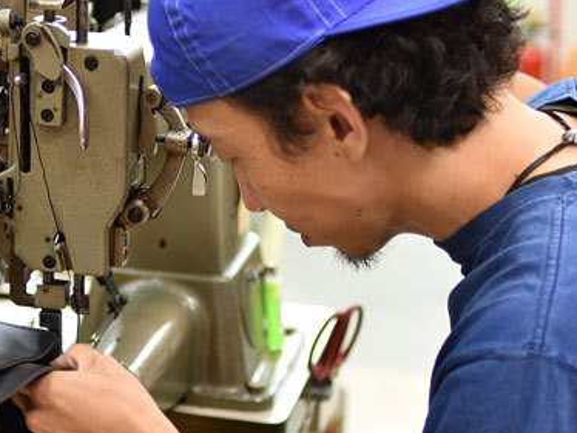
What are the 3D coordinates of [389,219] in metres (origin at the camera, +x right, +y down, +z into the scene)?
(0.08, 0.00, 1.11)

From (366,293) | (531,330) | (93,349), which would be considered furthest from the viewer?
(366,293)

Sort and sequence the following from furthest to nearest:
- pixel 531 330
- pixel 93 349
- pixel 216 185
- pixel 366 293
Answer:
pixel 366 293
pixel 216 185
pixel 93 349
pixel 531 330

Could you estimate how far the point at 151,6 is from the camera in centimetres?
109

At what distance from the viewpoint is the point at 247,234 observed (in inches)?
63.6

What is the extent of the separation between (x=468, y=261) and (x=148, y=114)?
1.16 feet

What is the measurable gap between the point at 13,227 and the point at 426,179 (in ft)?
1.50

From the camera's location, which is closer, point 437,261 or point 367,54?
point 367,54

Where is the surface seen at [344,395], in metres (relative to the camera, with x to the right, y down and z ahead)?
(0.09, 0.29, 2.24)

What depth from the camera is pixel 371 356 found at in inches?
135

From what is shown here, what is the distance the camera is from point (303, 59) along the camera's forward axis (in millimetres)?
1033

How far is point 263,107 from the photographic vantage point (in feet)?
3.48

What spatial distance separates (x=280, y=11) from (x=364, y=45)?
0.23ft

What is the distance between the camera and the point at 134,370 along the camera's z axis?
1.35m

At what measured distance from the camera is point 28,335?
4.11 ft

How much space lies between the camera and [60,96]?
1255mm

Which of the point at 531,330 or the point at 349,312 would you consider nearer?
the point at 531,330

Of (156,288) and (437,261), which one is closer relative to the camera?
(156,288)

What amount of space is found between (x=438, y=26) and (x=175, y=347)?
54 centimetres

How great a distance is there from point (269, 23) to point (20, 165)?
1.25 ft

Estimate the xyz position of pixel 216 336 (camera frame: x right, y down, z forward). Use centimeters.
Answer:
(-8, 13, 149)

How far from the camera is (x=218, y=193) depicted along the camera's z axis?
1483 mm

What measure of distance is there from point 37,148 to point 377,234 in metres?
0.36
